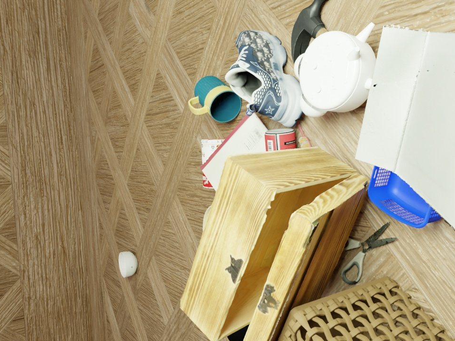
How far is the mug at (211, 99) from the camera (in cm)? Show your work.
Edges: (194, 89), (240, 110)
Physical span ≈ 12.4 cm
Apparent span = sqrt((240 - 194)^2 + (110 - 89)^2) = 51 px
Focal length ≈ 430 px
Distance = focal length * physical span / apparent span = 430 * 12.4 / 51 = 104.5 cm
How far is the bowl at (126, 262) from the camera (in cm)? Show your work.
Edges: (127, 251), (127, 277)
Physical span ≈ 10.8 cm
Apparent span = 277 - 251 = 26 px
Distance = focal length * physical span / apparent span = 430 * 10.8 / 26 = 178.6 cm
